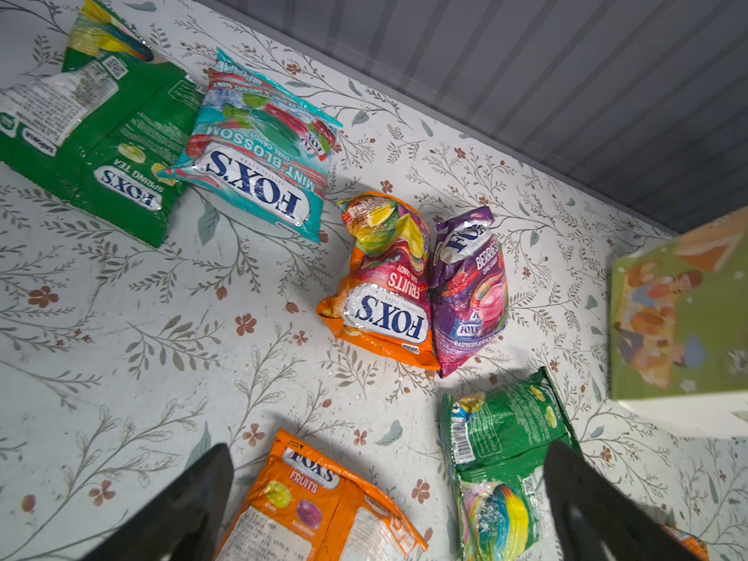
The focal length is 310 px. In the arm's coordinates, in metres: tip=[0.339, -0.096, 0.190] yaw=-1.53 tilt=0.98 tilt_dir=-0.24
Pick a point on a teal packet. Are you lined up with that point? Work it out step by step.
Teal packet: pixel (257, 154)
Going straight down, the gripper lands at: (300, 454)
Gap right in the picture ≈ -0.063 m
Gap up in the picture ≈ 0.212 m
Picture right, in the arm's axes = (cos(yaw), sin(yaw)) = (cos(-1.53), sin(-1.53)) = (0.041, -0.999)
Picture up, in the arm's axes = (-sin(yaw), cos(yaw)) = (0.999, 0.041)
Move = gap right × picture right + gap up × picture up = -0.063 × (0.041, -0.999) + 0.212 × (0.999, 0.041) = (0.209, 0.072) m
New position = tip + move = (0.339, -0.096) + (0.209, 0.072) = (0.548, -0.024) m
Distance to move = √(0.209² + 0.072²) = 0.221 m
Lined up (within 0.02 m)? 0.221 ≥ 0.02, so no
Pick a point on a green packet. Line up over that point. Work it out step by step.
Green packet: pixel (89, 127)
Going straight down, the gripper lands at: (300, 454)
Gap right in the picture ≈ -0.173 m
Gap up in the picture ≈ 0.196 m
Picture right, in the arm's axes = (cos(yaw), sin(yaw)) = (cos(-1.53), sin(-1.53)) = (0.041, -0.999)
Picture up, in the arm's axes = (-sin(yaw), cos(yaw)) = (0.999, 0.041)
Move = gap right × picture right + gap up × picture up = -0.173 × (0.041, -0.999) + 0.196 × (0.999, 0.041) = (0.189, 0.181) m
New position = tip + move = (0.339, -0.096) + (0.189, 0.181) = (0.528, 0.085) m
Distance to move = √(0.189² + 0.181²) = 0.262 m
Lined up before the move (within 0.02 m)? 0.262 ≥ 0.02, so no
